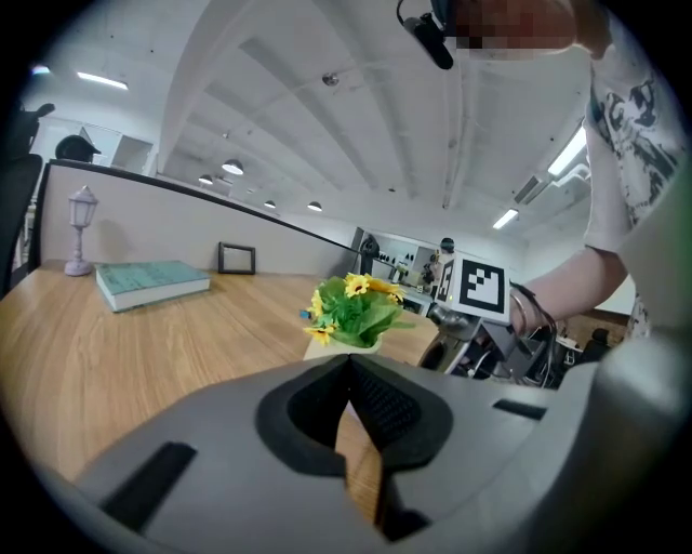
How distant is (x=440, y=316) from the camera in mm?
181

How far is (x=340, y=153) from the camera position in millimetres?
3779

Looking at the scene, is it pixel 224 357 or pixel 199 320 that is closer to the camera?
pixel 224 357

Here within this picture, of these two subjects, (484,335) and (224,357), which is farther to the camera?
(224,357)

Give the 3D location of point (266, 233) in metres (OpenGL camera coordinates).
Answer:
(-0.353, 0.180, -0.661)

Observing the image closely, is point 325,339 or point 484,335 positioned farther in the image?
point 325,339

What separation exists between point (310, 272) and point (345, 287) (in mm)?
834

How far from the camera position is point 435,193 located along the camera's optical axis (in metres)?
4.21

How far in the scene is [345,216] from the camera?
19.752ft

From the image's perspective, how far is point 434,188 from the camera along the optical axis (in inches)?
158.61

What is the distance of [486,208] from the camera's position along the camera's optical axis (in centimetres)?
353.5

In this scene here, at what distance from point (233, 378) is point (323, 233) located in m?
6.47

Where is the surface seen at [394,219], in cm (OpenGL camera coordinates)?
(165.9, 192.9, -541.9)

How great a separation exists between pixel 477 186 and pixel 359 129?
301.8 cm

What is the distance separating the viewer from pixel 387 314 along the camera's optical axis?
0.649 ft

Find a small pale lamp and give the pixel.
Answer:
(80,227)

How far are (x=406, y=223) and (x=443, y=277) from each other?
5.68 m

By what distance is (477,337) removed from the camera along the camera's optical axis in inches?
4.94
